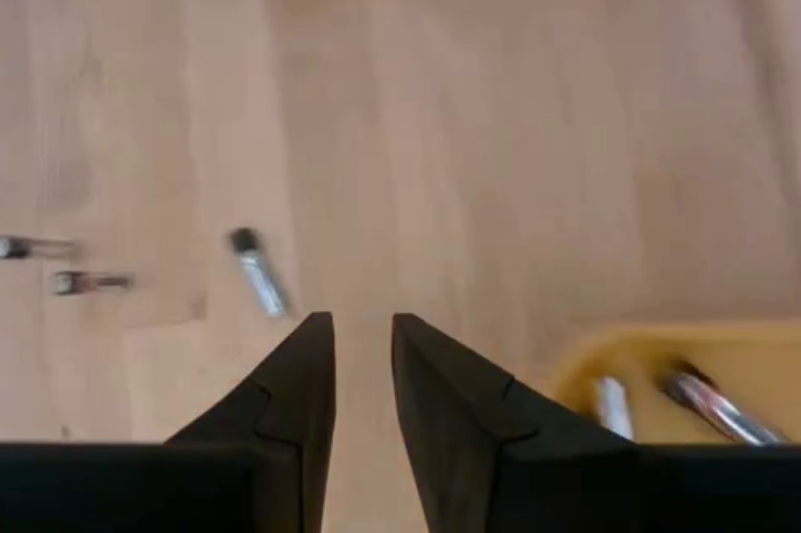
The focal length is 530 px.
I'm trying to aim at the yellow tray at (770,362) — tell me the sideways and up/down shift. 148 mm right, 47 mm down
After a 89 mm push forward along its pointing axis, is the end effector still shy of the yellow tray? (Y/N) N
